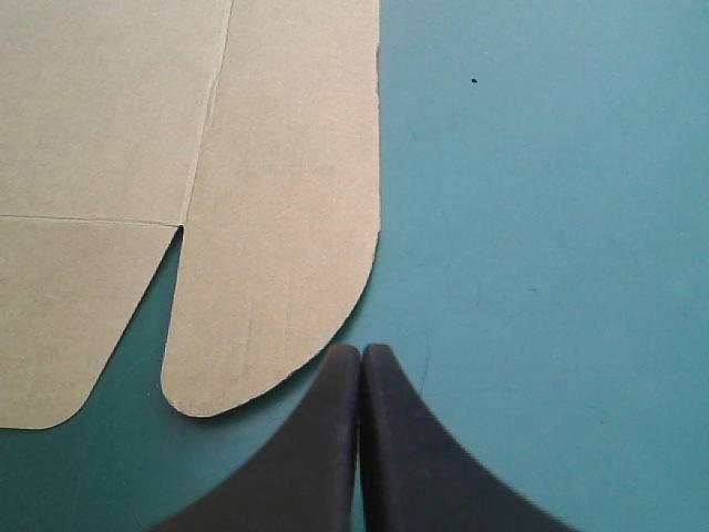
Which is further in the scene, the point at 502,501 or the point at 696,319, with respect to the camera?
the point at 696,319

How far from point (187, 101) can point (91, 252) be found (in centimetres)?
10.2

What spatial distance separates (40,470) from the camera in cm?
22.3

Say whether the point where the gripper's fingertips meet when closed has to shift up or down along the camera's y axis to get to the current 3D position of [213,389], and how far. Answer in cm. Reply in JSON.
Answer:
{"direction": "down", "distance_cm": 3.2}

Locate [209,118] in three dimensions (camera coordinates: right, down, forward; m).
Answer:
(-0.081, -0.069, 0.309)

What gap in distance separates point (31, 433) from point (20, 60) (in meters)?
0.221

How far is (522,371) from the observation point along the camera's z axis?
0.791ft

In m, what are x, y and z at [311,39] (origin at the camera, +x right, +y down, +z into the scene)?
(-0.026, -0.124, 0.339)

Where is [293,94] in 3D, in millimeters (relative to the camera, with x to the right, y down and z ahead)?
(-35, -84, 318)

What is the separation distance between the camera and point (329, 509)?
6.3 centimetres

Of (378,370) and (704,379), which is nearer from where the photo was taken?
(378,370)

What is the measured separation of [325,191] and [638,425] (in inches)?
6.96

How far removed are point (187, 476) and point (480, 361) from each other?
13.1 cm

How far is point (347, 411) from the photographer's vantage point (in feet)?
0.294

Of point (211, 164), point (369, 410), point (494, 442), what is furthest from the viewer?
point (211, 164)

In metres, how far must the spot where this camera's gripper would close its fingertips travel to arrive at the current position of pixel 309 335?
0.128

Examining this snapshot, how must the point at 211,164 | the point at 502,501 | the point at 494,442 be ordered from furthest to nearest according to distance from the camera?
the point at 211,164, the point at 494,442, the point at 502,501

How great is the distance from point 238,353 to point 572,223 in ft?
0.570

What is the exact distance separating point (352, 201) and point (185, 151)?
0.095 m

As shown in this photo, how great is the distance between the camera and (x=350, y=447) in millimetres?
81

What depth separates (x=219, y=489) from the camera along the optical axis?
0.068 meters

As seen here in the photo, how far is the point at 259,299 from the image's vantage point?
25.6cm

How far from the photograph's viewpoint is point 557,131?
303 millimetres

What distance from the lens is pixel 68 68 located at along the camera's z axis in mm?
324

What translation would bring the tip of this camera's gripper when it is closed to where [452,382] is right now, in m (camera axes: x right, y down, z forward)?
(0.042, 0.030, 0.117)

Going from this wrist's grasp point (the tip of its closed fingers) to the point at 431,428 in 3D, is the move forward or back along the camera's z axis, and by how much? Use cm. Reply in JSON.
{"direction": "back", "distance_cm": 3.7}
